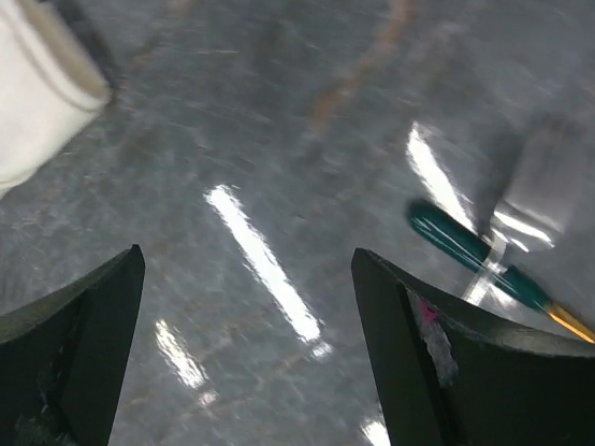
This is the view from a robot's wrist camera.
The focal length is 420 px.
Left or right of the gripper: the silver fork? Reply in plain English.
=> Hmm, right.
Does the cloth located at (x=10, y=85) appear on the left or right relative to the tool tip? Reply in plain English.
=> Should be left.
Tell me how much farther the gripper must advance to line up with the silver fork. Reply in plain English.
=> 4.9 centimeters from the fingertips.
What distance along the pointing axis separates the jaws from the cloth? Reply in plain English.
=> Around 11.5 centimeters forward.
